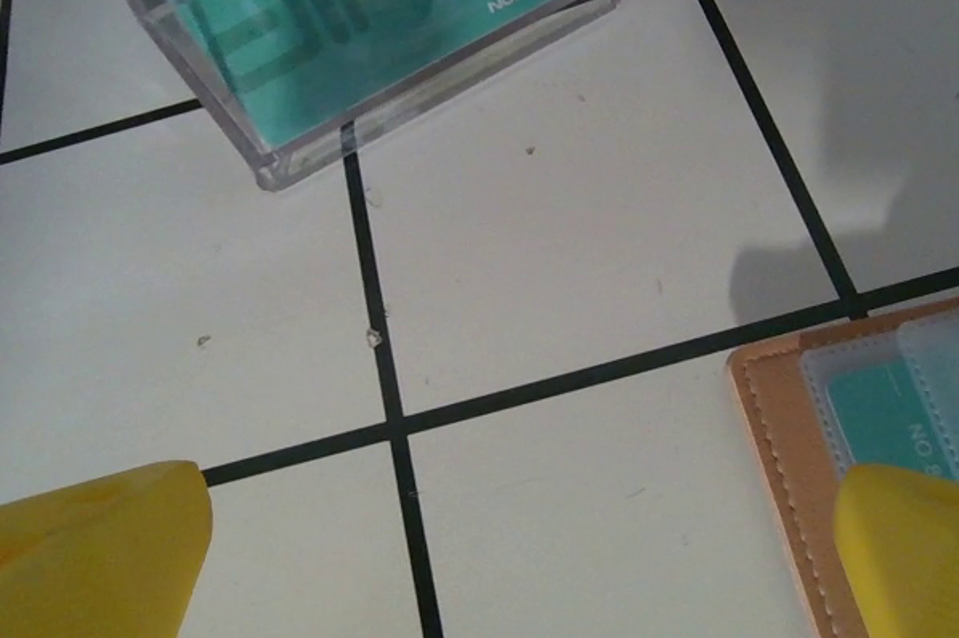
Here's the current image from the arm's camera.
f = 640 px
### If you had to point to where the teal card near column 882, row 414 is, would you point left or right of centre? Return JSON.
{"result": "right"}

### If you stood opposite the camera facing the lens, which side is the box near column 323, row 8 on, right or left? Return JSON.
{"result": "right"}

### Would tapping the box near column 323, row 8 from the left move it closer to the middle of the image? Return JSON.
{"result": "yes"}

### Going by the picture, should the teal card near column 882, row 414 be shifted left or right to make it less off-centre? Return JSON.
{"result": "left"}

